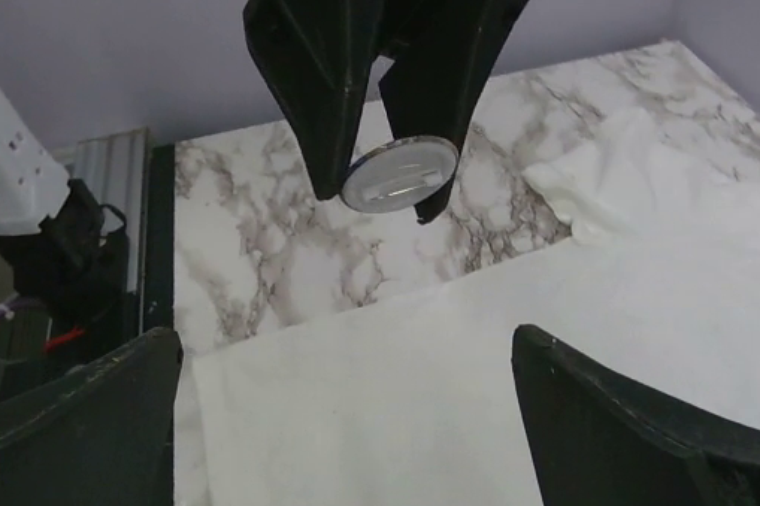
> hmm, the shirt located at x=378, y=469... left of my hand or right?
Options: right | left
right
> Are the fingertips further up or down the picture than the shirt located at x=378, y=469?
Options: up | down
up
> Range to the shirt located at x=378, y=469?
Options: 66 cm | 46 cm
46 cm
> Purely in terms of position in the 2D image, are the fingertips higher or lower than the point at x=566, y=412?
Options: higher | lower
higher
